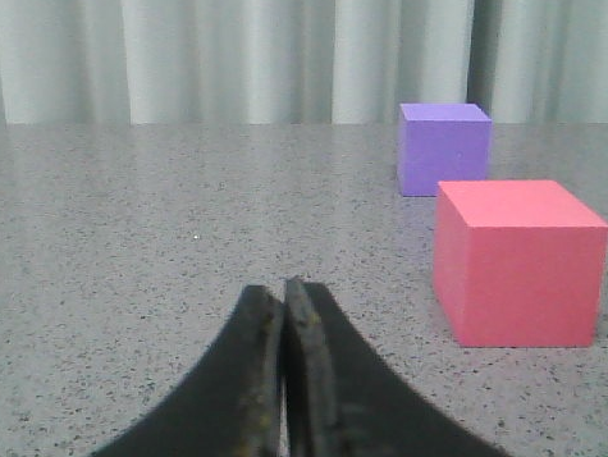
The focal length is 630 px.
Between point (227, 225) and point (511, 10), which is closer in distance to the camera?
point (227, 225)

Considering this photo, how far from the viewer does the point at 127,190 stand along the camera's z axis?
1.639 feet

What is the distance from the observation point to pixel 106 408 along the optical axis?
0.847 feet

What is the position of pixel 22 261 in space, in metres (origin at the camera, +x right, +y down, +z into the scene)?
(-0.171, 0.020, 0.379)

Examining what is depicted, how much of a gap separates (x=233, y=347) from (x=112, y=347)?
222mm

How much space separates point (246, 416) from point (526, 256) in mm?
233

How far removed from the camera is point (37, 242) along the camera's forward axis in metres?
0.41

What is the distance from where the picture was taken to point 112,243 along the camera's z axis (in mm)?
404

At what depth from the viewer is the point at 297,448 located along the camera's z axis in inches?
3.90

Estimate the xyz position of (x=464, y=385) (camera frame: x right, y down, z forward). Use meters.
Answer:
(0.067, 0.066, 0.273)

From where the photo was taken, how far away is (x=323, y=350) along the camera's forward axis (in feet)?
0.30

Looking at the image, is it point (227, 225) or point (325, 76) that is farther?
point (325, 76)

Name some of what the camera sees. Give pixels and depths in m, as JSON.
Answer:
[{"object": "purple cube", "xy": [443, 147], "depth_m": 0.466}, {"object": "red cube", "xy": [519, 263], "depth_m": 0.284}]

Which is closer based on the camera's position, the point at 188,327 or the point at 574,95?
the point at 188,327

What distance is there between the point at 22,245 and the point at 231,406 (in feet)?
1.21

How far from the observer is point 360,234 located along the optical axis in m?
0.42

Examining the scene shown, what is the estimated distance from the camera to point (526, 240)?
0.916 feet

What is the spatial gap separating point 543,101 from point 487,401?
0.54 m
